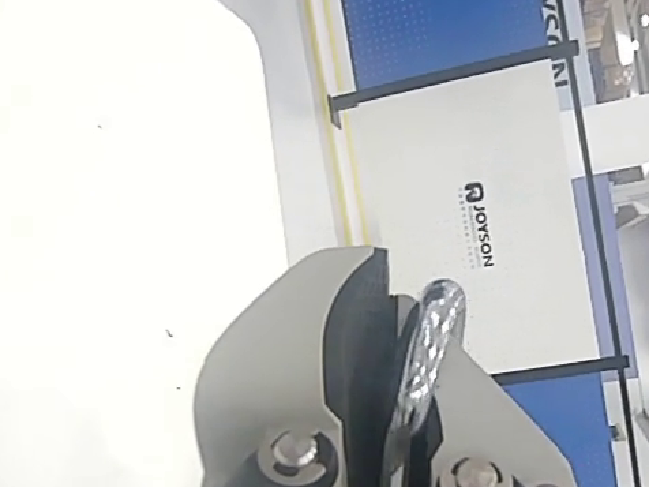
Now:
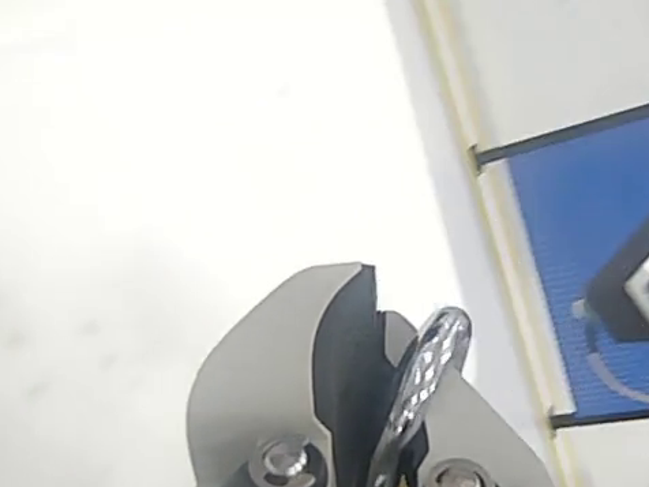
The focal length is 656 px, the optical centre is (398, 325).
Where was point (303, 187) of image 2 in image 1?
[160, 420]
